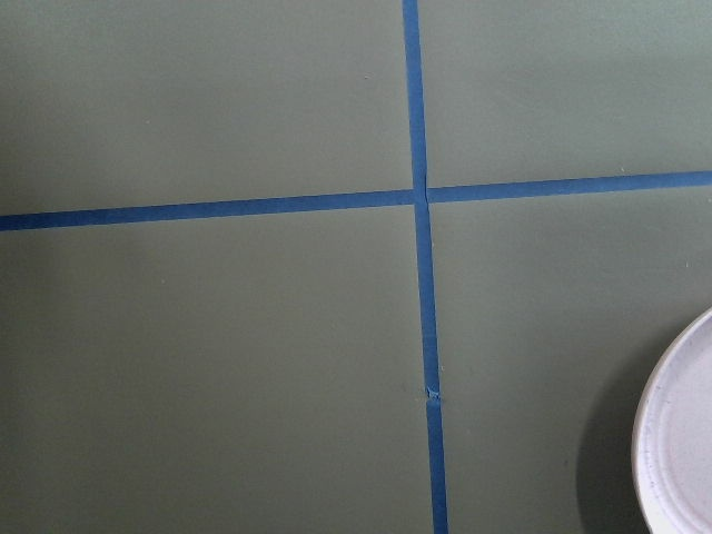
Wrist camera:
Distance from pixel (450, 431) to pixel (620, 176)? [centimetres] Answer: About 20 centimetres.
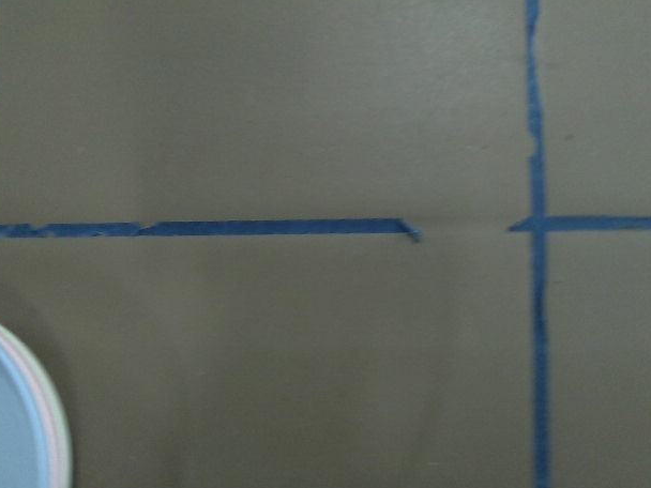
Distance from pixel (496, 429) to pixel (489, 481)? [centimetres] Answer: About 3 centimetres.
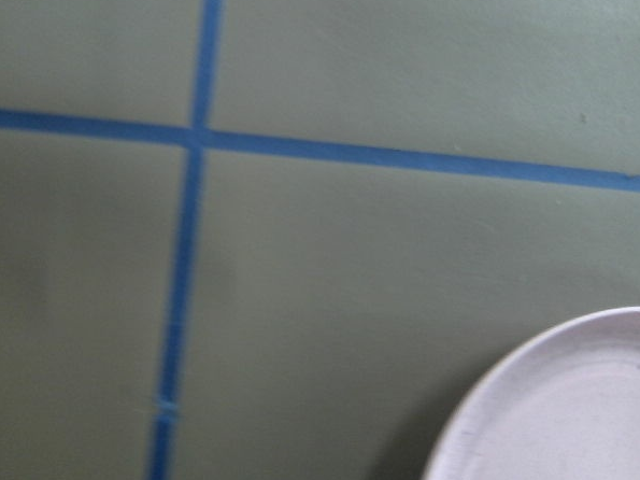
Distance from pixel (272, 94) to pixel (245, 229)? [centimetres] Answer: About 7 centimetres.
